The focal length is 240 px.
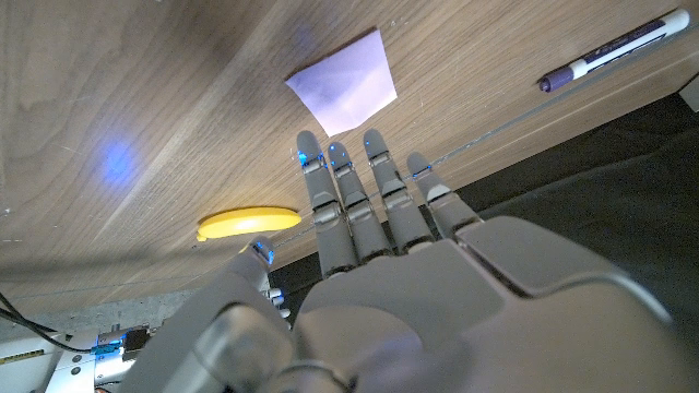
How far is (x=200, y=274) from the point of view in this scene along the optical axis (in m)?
0.726

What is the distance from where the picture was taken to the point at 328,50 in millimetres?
174

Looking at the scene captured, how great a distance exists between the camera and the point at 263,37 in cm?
15.3

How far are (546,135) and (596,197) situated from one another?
0.503 feet

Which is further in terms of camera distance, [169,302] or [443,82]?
[169,302]

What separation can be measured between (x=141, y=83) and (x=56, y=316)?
89.9 cm

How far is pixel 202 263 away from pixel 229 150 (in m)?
0.488

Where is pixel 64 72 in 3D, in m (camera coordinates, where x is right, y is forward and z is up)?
(-0.162, 0.141, 0.070)

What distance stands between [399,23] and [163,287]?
0.910 metres

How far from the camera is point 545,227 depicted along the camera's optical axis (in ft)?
1.678

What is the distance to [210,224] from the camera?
36.5 cm

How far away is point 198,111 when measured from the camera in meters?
0.191

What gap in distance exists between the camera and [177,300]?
0.894 meters

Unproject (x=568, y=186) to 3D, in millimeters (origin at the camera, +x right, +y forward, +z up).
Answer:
(461, 499, 32)

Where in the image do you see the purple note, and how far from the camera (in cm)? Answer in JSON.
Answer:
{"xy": [344, 84], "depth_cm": 20.3}

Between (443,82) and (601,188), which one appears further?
(601,188)

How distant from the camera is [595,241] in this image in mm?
461

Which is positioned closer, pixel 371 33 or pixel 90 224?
pixel 371 33
